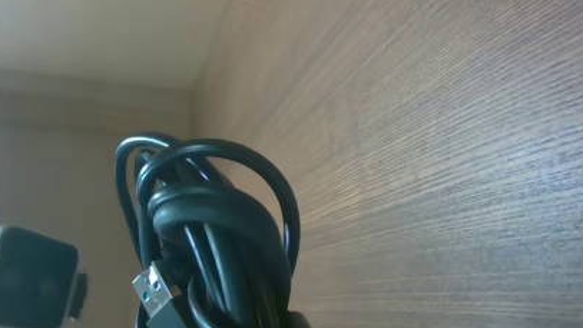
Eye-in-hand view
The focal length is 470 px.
the surface at (487, 308) camera depth ... 22.7 centimeters
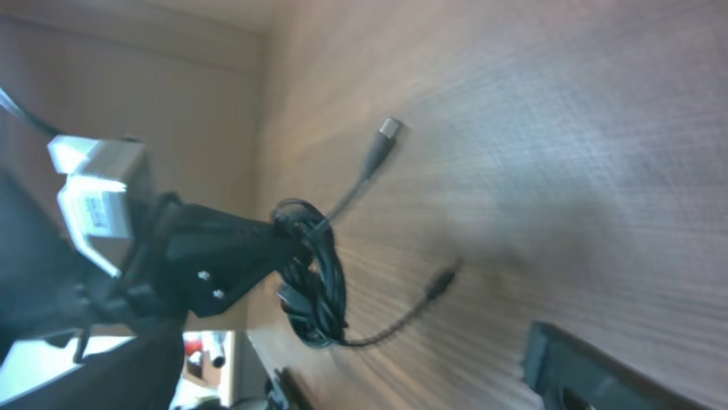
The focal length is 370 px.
the surface at (560, 195) camera depth ... 18.1 centimeters
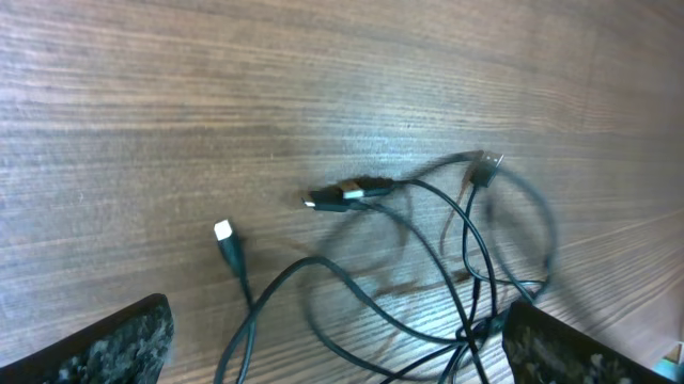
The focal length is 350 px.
the surface at (447, 145) camera depth ... 25.1 centimeters
